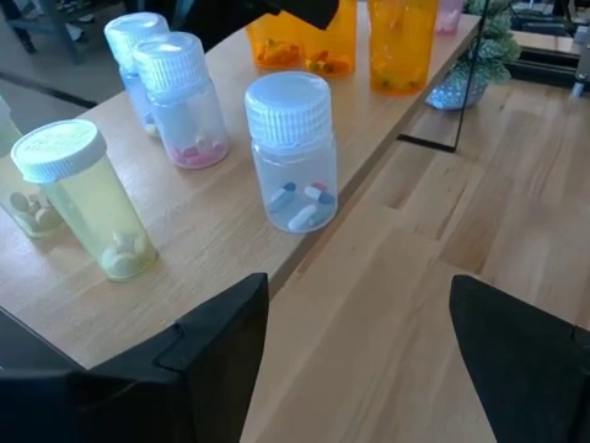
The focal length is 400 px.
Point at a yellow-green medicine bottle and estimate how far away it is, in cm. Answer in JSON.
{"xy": [59, 154], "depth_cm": 12.4}
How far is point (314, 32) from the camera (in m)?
0.276
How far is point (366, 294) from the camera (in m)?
0.329
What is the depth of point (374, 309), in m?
0.319
